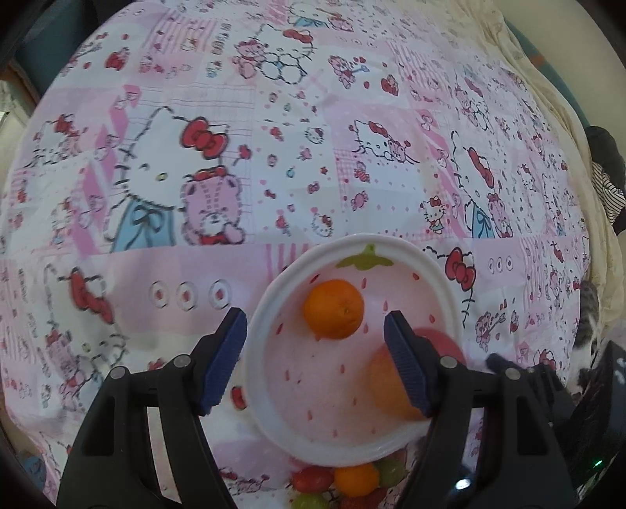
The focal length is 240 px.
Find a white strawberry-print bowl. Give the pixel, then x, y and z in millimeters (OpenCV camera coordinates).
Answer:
(351,248), at (28, -2, 180)

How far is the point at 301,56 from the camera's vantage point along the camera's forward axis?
214 mm

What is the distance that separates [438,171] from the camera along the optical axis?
221 millimetres

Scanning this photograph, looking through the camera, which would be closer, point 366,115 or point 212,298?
point 212,298

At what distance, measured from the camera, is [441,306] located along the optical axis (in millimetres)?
202

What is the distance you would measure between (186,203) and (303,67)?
19.8 cm

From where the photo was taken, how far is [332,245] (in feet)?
0.565

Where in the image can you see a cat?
(586, 329)

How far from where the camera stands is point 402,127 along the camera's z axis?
0.231 meters

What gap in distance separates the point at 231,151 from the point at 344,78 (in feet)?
0.540

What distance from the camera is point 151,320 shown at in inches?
5.38

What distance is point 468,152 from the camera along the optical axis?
24.7 centimetres

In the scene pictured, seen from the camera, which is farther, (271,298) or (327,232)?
(327,232)

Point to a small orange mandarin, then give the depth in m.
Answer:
[333, 308], 0.155 m

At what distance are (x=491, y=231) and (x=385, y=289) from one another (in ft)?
0.539

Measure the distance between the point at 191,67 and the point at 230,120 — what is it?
0.093m

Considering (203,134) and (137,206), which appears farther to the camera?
(203,134)

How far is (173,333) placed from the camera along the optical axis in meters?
0.142

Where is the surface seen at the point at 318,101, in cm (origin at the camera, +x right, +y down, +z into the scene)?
(0.4, -14.9, 20.7)

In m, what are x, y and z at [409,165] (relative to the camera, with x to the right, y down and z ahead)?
(0.097, -0.088, 0.222)
